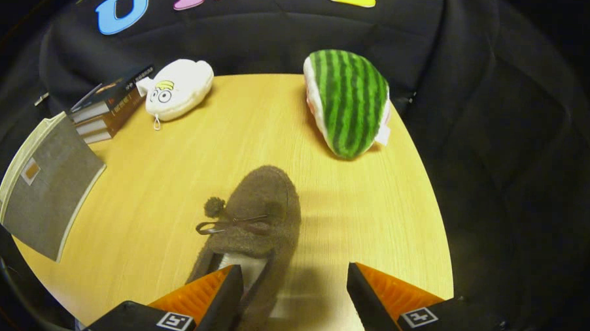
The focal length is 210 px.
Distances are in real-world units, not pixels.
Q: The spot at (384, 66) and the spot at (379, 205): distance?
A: 70.1 cm.
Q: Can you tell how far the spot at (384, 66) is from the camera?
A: 69.7 cm.
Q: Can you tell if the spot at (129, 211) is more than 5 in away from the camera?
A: Yes.
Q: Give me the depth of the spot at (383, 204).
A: 26.9 cm.
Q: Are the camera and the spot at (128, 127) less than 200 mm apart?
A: No.
